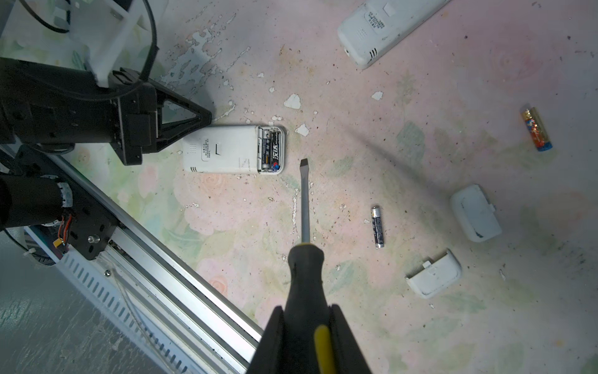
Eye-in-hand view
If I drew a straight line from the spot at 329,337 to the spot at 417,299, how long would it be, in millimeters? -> 217 mm
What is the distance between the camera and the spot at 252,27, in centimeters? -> 27.1 cm
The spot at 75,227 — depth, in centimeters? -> 30.6 cm
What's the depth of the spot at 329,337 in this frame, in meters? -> 0.073 m
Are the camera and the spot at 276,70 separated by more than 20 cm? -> yes
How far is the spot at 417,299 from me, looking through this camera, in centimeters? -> 24.2 cm
